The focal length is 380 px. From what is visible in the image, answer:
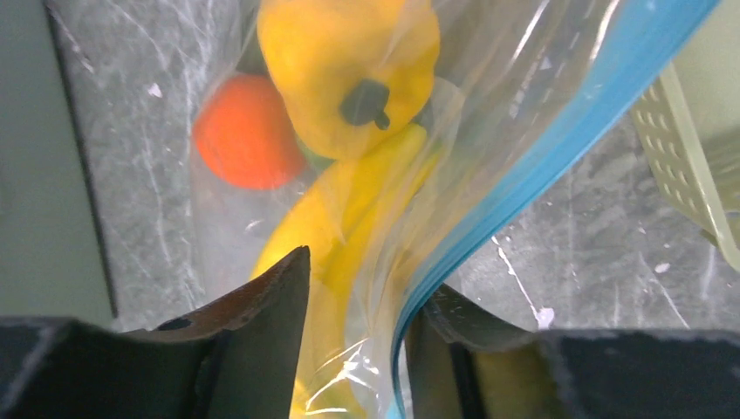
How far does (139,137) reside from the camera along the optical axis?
328mm

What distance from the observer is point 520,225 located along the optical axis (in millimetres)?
260

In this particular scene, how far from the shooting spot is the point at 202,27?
28.3 centimetres

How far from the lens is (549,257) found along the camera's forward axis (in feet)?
0.85

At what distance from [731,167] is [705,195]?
0.10 m

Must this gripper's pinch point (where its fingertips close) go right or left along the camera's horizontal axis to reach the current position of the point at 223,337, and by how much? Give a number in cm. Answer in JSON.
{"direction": "left", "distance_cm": 1.9}

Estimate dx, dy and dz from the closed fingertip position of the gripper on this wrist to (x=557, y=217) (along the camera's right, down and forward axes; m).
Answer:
(0.132, -0.013, 0.102)

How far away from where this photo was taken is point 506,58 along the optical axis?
222 millimetres

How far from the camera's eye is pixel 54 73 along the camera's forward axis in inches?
12.51

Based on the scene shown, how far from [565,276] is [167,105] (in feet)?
1.10

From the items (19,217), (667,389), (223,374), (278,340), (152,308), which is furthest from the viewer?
(152,308)

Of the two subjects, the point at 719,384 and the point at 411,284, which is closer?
the point at 719,384

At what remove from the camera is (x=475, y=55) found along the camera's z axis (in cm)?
22.3

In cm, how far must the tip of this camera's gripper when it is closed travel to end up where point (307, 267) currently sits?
2.1

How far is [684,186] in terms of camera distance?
0.18 m

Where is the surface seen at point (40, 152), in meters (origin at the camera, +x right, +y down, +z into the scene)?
(-0.270, -0.049, 0.306)

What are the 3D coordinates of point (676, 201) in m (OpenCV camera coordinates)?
(0.167, -0.006, 0.202)

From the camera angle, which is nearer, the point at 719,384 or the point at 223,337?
the point at 719,384

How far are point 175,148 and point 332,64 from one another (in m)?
0.20

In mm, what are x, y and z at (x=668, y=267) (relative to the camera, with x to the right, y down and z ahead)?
(194, 36, 241)

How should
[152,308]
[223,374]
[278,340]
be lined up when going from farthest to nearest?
[152,308]
[278,340]
[223,374]

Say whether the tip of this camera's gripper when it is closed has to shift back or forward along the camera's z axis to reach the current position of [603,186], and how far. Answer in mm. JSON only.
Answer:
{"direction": "forward", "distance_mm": 89}

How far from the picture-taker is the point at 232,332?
69 mm

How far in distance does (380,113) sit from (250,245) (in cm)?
19.6

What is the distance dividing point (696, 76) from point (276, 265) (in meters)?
0.25

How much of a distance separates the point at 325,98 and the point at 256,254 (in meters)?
0.19

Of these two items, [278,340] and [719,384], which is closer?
[719,384]
